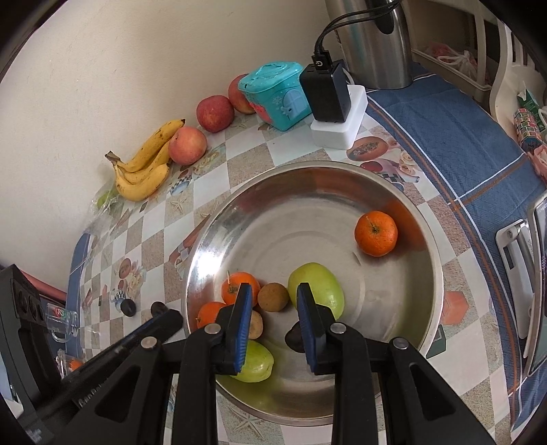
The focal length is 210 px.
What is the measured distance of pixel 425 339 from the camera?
0.324 ft

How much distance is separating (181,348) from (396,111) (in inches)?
13.17

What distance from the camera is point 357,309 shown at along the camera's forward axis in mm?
157

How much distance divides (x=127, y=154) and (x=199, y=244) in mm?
421

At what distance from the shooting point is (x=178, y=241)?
0.920 ft

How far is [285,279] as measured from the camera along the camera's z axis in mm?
195

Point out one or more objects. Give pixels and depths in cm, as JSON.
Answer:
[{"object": "brown fruit", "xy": [272, 297], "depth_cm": 17.0}]

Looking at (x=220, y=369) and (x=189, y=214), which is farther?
(x=189, y=214)

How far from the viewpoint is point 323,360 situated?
64 mm

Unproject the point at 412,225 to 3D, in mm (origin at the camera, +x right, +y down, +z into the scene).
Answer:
(109, -8, 137)

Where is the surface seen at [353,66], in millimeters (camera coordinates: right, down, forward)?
(134, -278, 242)

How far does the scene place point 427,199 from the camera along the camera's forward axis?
162 millimetres

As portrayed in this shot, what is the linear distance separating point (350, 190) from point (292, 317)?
12.8cm

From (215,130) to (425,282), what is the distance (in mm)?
393

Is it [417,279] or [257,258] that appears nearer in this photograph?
[417,279]

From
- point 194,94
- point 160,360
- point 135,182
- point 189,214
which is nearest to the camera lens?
point 160,360

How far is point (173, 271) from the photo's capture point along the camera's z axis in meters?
0.26

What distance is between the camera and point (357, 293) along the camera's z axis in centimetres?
16.3
